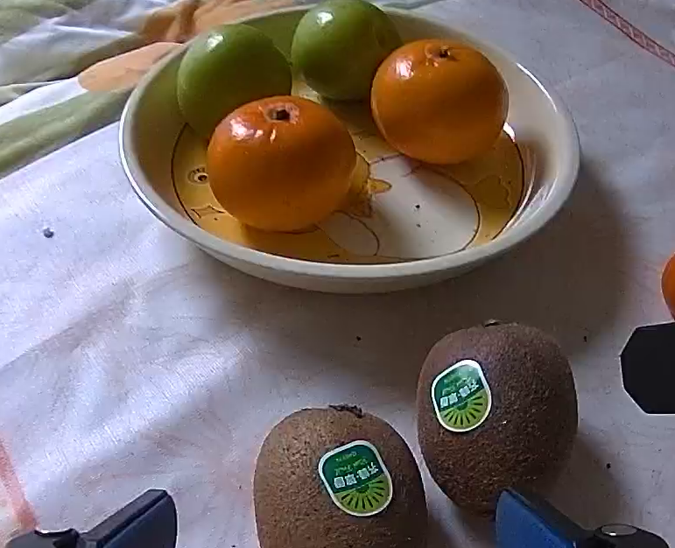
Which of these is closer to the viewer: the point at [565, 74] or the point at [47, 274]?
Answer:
The point at [47, 274] is the nearer one.
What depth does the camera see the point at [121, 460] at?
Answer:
Maybe 20.8 cm.
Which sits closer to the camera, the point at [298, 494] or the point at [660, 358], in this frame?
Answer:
The point at [660, 358] is the nearer one.
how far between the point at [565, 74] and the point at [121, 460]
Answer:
32.9 cm
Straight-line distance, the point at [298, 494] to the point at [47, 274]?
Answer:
Roughly 16.1 cm in a straight line.
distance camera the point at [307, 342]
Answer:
The camera is 24.1 cm from the point at [307, 342].
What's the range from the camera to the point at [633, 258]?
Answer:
Estimated at 27.6 cm.
